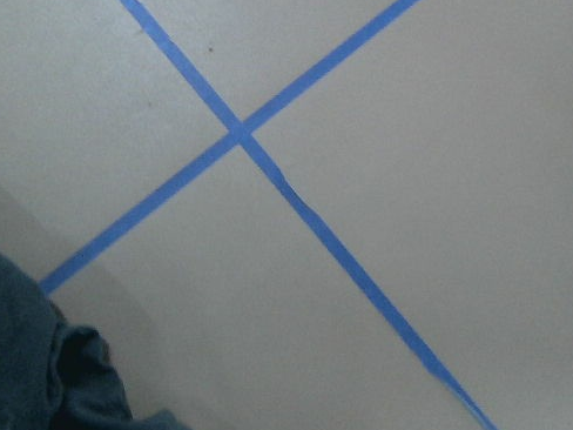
What depth does the camera see the surface at x=350, y=301 at? A rough figure will do. Tell me briefly. Answer: About 0.34 metres.
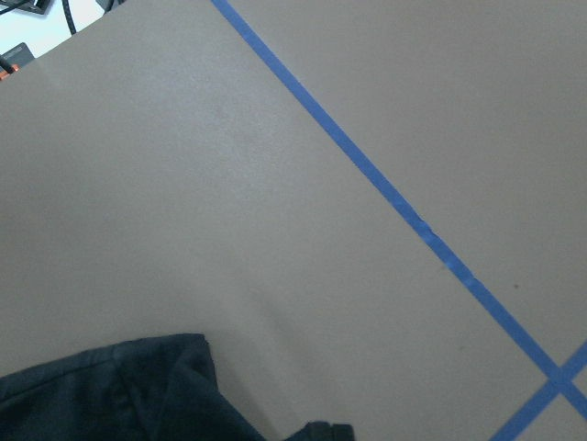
What depth does the camera see the surface at x=99, y=309 at? A rough figure will do. Tell me briefly. Answer: About 0.27 metres.
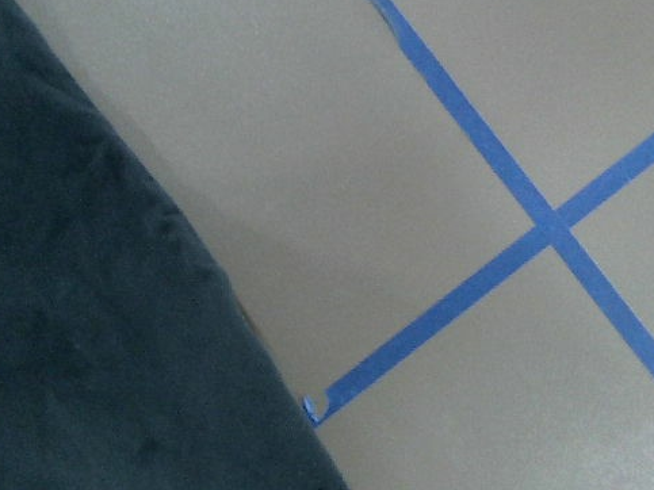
What depth does the camera see the surface at x=546, y=75 at? A rough figure will do. Tell me briefly. Answer: About 0.27 metres.
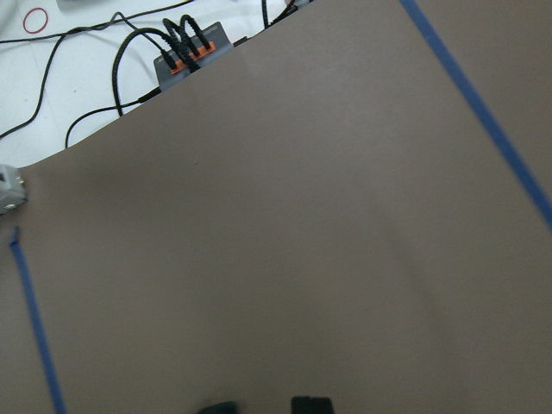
What depth does the camera see the surface at x=245, y=15 at? A rough figure will do. Tell me briefly. Answer: About 0.47 metres.
